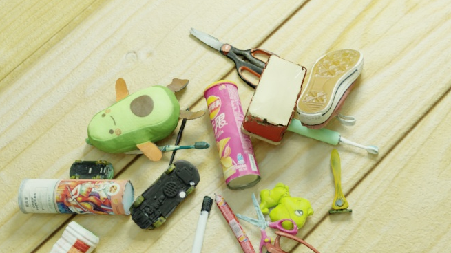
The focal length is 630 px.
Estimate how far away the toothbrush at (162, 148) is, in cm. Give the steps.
Edge pixels: (125, 152), (209, 145)
True span parallel to the image plane ≈ 17.0 cm
Span in the image = √((209 − 125)² + (152 − 145)²) = 84 px
Depth = focal length × true span / span in the image = 630 × 17.0 / 84 = 127.5 cm
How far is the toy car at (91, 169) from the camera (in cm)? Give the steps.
Edge pixels: (69, 169), (113, 169)
True span parallel to the image plane ≈ 8.8 cm
Span in the image = 113 − 69 = 44 px
Depth = focal length × true span / span in the image = 630 × 8.8 / 44 = 126.0 cm
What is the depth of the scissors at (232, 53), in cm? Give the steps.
Edge pixels: (189, 30), (264, 69)
True span parallel to the image plane ≈ 17.8 cm
Span in the image = √((264 − 189)² + (69 − 30)²) = 85 px
Depth = focal length × true span / span in the image = 630 × 17.8 / 85 = 131.9 cm
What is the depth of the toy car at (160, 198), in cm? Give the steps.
Edge pixels: (136, 224), (195, 166)
True span parallel to the image plane ≈ 15.9 cm
Span in the image = √((195 − 136)² + (224 − 166)²) = 83 px
Depth = focal length × true span / span in the image = 630 × 15.9 / 83 = 120.7 cm
